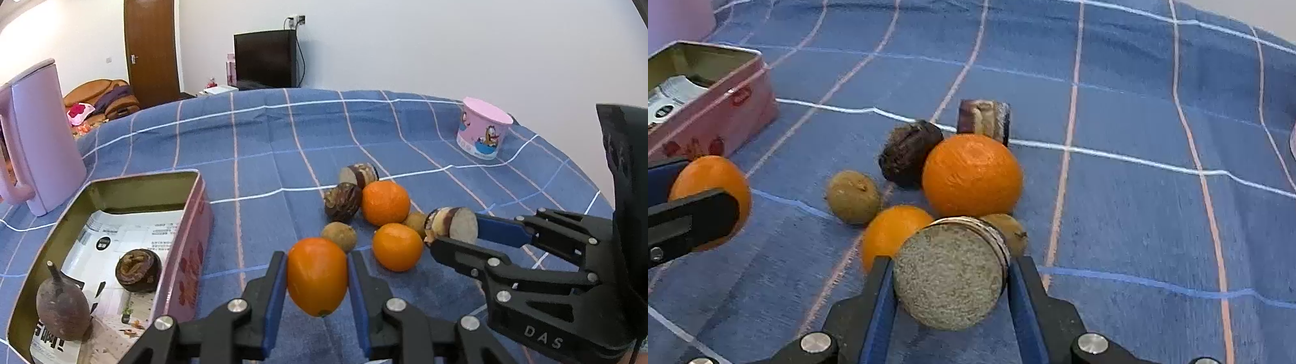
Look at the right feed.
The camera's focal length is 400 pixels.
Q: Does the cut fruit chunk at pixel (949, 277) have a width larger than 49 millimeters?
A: nope
